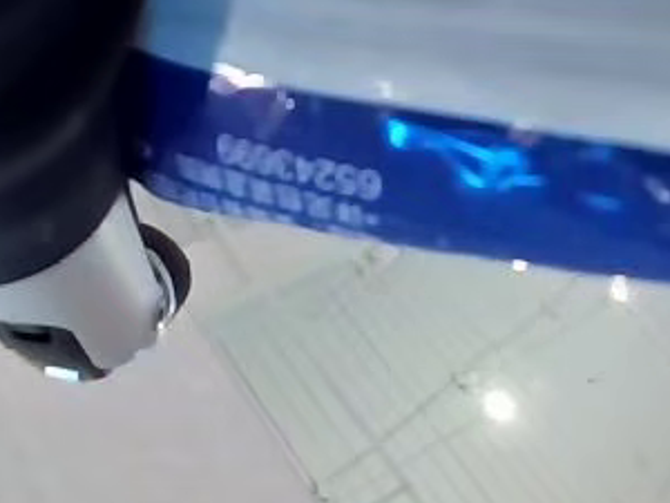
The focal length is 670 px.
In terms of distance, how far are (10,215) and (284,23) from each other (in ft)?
0.13

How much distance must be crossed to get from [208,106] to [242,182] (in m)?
0.01

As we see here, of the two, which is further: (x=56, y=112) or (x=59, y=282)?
(x=59, y=282)

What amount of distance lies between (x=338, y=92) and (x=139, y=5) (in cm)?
2.5

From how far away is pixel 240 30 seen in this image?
2.98 inches

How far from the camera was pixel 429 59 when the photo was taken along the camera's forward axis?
7.3cm

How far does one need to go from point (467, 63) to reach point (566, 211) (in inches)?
0.75

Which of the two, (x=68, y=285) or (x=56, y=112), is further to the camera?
(x=68, y=285)

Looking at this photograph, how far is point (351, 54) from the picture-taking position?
0.07 metres

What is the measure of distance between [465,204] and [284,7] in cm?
3.0

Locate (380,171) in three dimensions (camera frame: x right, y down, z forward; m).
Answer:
(0.005, -0.010, 0.082)

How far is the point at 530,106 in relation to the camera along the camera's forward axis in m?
0.07

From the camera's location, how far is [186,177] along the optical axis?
0.09 metres

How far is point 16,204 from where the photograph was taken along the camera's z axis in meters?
0.08

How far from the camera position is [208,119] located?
3.26 inches

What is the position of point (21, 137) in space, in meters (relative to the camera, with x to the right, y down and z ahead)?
(-0.033, -0.012, 0.068)

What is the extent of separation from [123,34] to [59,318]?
0.154ft

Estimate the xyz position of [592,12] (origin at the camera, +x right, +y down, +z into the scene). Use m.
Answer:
(0.023, -0.022, 0.068)

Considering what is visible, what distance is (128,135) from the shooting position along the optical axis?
8.6 centimetres

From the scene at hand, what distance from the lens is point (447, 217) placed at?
0.08 meters
